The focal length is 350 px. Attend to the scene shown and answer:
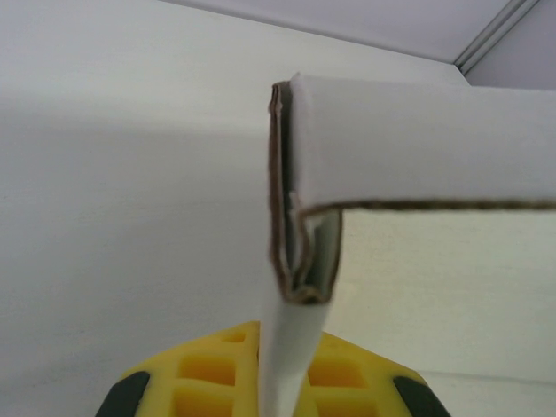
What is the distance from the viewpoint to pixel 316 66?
47.4 cm

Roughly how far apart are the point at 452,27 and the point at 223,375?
74.3 centimetres

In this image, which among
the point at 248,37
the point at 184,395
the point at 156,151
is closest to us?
the point at 184,395

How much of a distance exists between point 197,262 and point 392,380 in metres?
0.21

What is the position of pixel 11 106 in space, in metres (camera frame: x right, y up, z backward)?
(-0.200, 0.076, -0.257)

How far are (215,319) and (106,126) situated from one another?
7.06 inches

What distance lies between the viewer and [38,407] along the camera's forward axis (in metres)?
0.17

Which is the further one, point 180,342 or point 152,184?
point 152,184

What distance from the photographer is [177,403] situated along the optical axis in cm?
5.7

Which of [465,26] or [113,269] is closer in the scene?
[113,269]

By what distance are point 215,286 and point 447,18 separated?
63.1 centimetres

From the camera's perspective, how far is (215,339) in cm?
7.8

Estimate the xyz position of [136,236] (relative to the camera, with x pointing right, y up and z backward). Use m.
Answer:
(-0.100, -0.020, -0.243)

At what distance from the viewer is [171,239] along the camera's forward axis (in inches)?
9.95

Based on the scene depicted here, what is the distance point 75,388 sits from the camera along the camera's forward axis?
0.603ft

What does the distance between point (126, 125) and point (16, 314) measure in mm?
164

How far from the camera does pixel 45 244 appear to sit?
216mm

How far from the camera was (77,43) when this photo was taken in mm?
319

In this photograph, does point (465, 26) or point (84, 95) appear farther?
point (465, 26)

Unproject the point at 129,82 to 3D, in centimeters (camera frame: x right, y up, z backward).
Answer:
(-13.8, 11.6, -31.9)

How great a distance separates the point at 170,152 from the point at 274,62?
0.21m

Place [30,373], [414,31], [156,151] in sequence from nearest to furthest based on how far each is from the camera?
[30,373], [156,151], [414,31]

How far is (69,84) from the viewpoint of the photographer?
28.9 cm
